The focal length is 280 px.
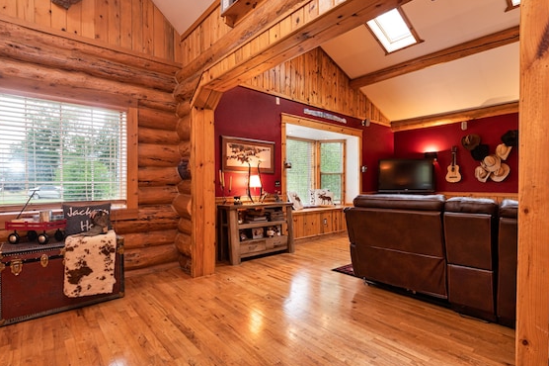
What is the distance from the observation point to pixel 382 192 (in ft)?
23.9

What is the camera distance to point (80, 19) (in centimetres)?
329

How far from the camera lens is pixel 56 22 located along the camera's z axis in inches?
124

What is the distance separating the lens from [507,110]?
19.6ft

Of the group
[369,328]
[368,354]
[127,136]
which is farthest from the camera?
[127,136]

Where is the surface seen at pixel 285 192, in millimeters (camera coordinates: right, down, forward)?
(215, 187, 5248)

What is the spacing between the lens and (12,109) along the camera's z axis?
2871mm

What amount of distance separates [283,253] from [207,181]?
6.23ft

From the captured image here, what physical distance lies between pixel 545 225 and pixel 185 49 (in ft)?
13.6

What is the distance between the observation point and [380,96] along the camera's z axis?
701 centimetres

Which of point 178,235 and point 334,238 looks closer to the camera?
point 178,235

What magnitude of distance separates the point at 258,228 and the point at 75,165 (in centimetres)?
256

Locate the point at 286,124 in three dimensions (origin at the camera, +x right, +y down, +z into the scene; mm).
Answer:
(237, -1116, 5391)

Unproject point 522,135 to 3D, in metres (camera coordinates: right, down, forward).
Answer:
(0.94, -0.18, 1.07)

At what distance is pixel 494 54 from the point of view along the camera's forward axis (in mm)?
5140

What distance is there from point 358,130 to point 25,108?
6.08 meters

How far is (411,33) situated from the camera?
5.28 metres

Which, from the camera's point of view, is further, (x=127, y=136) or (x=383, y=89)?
(x=383, y=89)

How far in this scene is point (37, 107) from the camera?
3.01 metres

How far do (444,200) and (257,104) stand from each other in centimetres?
332

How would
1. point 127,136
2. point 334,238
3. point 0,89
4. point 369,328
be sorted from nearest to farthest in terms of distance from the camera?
1. point 369,328
2. point 0,89
3. point 127,136
4. point 334,238

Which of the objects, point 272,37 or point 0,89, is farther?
point 0,89

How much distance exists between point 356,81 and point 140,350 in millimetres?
6598
